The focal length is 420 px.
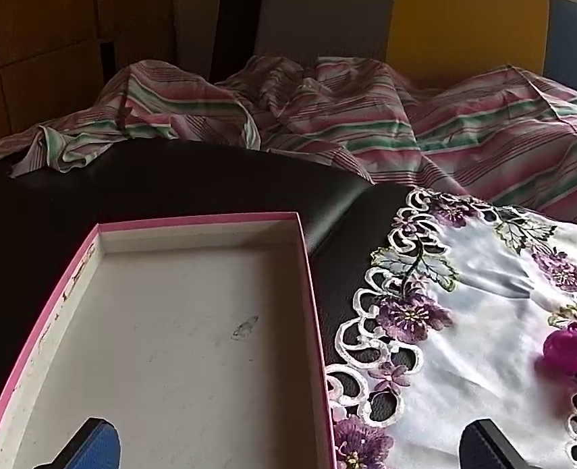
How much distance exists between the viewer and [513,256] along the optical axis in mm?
384

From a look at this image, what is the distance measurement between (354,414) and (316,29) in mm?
1019

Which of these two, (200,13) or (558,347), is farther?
(200,13)

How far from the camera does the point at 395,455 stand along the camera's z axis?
20.1cm

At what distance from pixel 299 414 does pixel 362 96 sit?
2.069 feet

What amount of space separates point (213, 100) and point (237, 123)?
0.309ft

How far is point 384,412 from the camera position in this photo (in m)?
0.23

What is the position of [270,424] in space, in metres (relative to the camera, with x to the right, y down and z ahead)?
(-0.010, 0.107, 0.217)

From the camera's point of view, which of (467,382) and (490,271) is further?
(490,271)

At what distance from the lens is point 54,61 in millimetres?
1017

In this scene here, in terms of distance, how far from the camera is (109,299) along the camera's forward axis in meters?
0.31

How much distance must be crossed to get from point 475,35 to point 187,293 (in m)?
0.90

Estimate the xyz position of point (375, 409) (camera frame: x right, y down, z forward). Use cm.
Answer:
(5.3, 10.4, 22.9)

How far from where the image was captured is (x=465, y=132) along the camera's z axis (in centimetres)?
67.7

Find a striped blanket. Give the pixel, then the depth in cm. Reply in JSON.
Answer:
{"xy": [433, 130], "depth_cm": 70.3}

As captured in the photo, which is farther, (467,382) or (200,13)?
(200,13)

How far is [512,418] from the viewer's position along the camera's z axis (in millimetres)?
223

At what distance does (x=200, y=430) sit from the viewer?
21.2 centimetres
